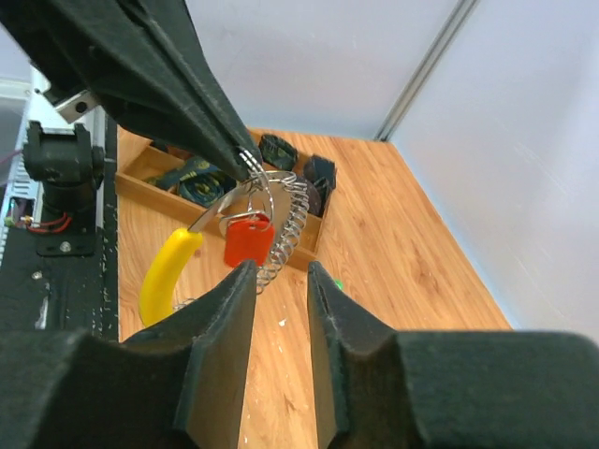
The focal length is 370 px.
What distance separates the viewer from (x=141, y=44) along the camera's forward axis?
0.433 ft

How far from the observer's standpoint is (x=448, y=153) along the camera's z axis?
87.6 cm

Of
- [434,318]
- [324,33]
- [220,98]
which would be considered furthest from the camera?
[324,33]

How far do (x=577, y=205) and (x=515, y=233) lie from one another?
123 mm

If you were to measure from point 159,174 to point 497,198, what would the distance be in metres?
0.678

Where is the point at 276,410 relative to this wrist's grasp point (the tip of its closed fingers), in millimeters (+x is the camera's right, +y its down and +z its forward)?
(-20, 225, 322)

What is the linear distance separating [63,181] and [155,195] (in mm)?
138

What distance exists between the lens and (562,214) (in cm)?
65.0

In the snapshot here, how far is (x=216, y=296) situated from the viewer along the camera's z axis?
103 mm

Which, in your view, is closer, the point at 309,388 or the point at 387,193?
the point at 309,388

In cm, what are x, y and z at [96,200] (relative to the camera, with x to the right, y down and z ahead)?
(-31.7, -3.4, 57.5)

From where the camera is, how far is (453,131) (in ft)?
2.835

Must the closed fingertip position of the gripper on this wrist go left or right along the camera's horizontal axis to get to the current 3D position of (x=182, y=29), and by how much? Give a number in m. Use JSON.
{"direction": "left", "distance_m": 0.037}

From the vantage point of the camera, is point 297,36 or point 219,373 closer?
point 219,373

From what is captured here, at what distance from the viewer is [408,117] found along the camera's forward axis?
3.278ft

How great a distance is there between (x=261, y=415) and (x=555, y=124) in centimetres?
70.0

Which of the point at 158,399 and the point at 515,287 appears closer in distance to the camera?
the point at 158,399

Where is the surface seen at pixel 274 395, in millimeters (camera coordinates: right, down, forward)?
(-29, 230, 482)

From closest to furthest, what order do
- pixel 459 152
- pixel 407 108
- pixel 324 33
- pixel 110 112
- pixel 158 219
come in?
pixel 110 112
pixel 158 219
pixel 324 33
pixel 459 152
pixel 407 108

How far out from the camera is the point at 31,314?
441mm

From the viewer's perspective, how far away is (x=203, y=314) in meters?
0.088

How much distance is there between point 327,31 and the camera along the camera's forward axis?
78.4 centimetres

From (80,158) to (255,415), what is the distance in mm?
393

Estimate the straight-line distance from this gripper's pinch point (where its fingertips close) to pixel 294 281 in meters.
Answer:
0.471

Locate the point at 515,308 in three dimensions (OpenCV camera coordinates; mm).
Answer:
(442, 174, 730)

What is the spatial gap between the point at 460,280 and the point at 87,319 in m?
0.678

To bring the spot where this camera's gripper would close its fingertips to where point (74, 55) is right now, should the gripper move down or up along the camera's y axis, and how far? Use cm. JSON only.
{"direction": "up", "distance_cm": 8.6}
